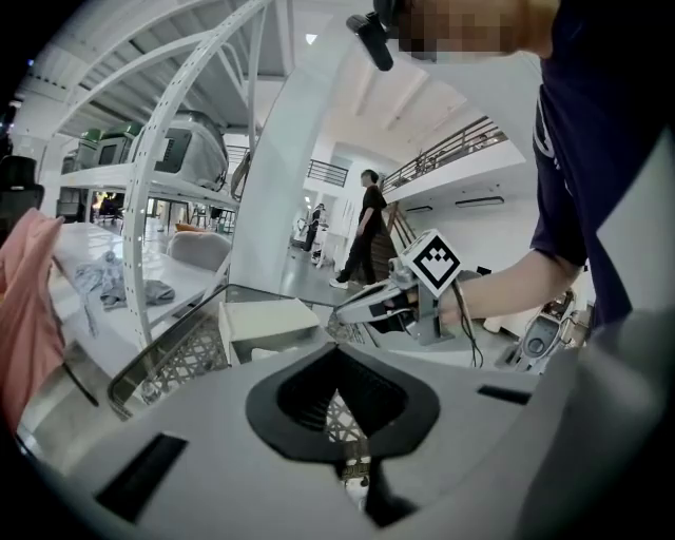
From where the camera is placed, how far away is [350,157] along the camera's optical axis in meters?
5.258

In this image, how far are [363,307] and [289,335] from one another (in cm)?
26.7

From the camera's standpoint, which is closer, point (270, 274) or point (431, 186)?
point (270, 274)

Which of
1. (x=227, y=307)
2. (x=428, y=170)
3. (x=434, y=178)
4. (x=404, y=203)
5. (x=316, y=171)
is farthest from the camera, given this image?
(x=316, y=171)

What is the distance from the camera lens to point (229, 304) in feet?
1.270

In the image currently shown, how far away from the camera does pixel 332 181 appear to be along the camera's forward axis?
18.772 ft

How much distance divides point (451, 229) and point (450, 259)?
437.8 centimetres

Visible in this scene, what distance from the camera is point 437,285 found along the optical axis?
18.0 cm

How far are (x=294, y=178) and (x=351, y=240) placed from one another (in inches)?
94.20

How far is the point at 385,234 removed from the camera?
168.10 inches

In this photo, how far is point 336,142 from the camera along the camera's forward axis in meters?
5.039

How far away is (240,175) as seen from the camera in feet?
2.113

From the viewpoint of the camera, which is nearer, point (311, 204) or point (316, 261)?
point (316, 261)

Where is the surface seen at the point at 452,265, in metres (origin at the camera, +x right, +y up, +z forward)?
(0.150, 0.003, 0.179)

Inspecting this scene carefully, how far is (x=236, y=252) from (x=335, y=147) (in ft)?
20.741

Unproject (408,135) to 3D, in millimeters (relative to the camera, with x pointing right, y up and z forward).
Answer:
(2553, 4704, 4399)

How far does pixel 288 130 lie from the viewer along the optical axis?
0.552 m
